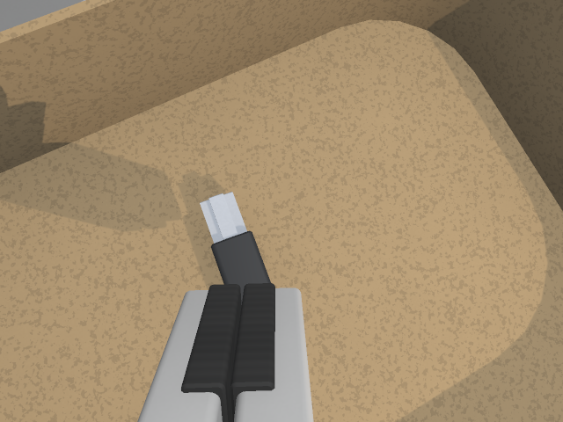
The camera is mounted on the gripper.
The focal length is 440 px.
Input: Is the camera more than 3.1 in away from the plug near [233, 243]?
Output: yep
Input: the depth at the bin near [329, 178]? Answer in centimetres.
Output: 16.4 cm, roughly.
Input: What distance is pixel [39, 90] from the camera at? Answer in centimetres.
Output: Pixel [39, 90] sits about 12.3 cm away.
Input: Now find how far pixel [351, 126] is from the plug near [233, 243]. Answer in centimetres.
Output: It comes to 6.6 cm.
